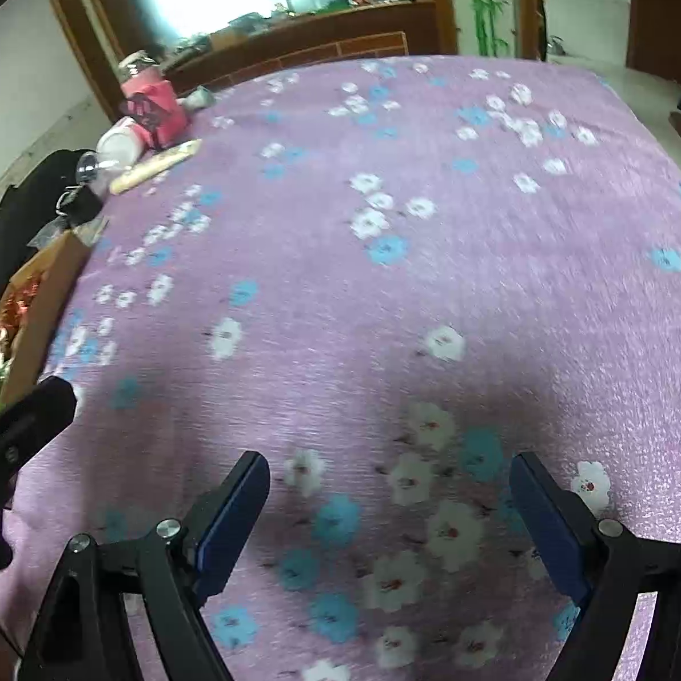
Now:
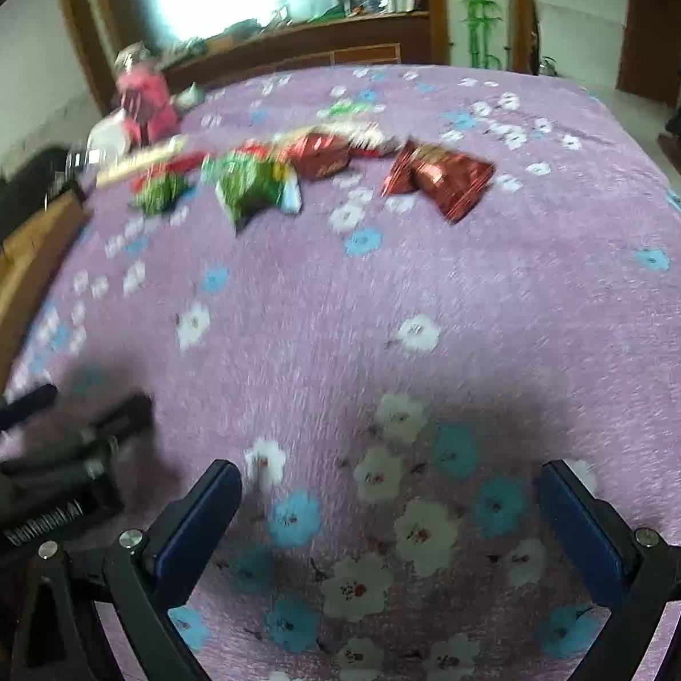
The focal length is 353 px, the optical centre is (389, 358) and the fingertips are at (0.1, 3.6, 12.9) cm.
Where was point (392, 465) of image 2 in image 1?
[423, 470]
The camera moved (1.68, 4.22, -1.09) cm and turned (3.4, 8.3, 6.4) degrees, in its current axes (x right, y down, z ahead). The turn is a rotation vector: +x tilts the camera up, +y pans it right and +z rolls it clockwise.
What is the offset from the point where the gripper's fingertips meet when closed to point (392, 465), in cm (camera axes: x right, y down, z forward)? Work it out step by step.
In image 1: (423, 470)
Lens distortion: too large to triangulate
Estimated depth ≈ 12.8 cm
Right of the camera = (x - centre x) · depth / focal length = (392 - 389) · 12.8 / 353 = 0.1 cm
Down from the camera = (y - centre y) · depth / focal length = (465 - 358) · 12.8 / 353 = 3.9 cm
From the fingertips = (right, down, depth) - fingertips = (0.1, 3.9, 12.8) - (0.1, 3.6, 12.9) = (0.0, 0.3, -0.1) cm
Between the fingers? yes
